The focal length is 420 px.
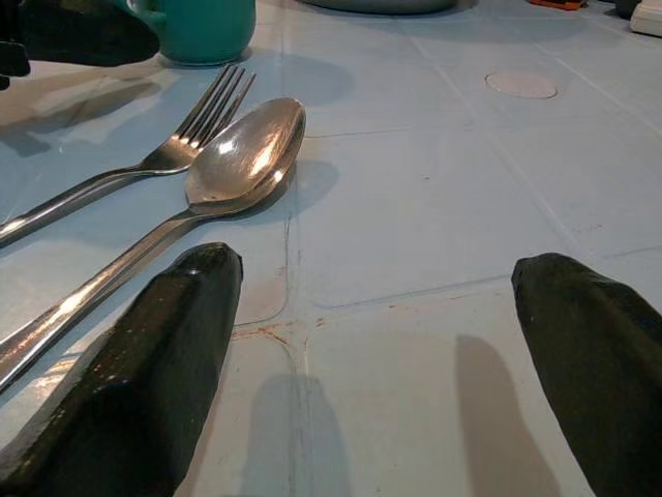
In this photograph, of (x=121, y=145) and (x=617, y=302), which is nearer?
(x=617, y=302)

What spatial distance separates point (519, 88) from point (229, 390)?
0.270 meters

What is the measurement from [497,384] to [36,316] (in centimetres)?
13.4

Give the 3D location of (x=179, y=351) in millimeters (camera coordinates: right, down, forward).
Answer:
(-23, 17, 66)

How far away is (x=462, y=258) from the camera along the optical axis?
6.04 inches

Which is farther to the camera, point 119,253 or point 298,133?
point 298,133

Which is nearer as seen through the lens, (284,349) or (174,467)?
(174,467)

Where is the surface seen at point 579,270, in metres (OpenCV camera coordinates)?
(0.051, 0.006, 0.084)

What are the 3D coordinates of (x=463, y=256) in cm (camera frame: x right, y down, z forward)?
(5.0, 0.5, 15.4)

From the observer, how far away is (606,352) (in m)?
0.067

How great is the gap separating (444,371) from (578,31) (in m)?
0.424

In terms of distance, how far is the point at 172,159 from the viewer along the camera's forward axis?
0.186m

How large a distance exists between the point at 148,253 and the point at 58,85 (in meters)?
0.167

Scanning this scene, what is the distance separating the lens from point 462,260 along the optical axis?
0.153m

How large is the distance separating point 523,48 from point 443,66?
0.101m

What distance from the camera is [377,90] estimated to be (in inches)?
10.33

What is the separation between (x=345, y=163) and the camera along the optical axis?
0.646 ft

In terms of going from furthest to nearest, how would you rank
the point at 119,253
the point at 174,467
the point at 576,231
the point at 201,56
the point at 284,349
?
the point at 201,56 → the point at 576,231 → the point at 119,253 → the point at 284,349 → the point at 174,467

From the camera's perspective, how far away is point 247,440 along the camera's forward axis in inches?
4.01

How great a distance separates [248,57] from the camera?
297mm

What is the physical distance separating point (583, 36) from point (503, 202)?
1.038 feet

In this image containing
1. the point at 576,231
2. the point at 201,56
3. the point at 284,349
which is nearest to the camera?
the point at 284,349

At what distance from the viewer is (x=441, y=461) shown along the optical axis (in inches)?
3.94
